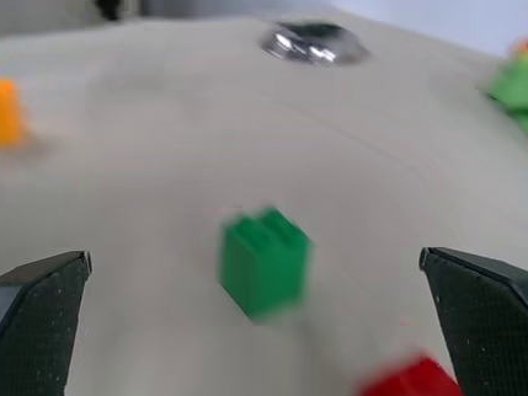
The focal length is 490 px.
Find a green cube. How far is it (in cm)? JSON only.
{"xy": [265, 249], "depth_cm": 21.8}
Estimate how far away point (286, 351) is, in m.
0.224
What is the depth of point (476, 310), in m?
0.082
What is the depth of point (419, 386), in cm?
15.9
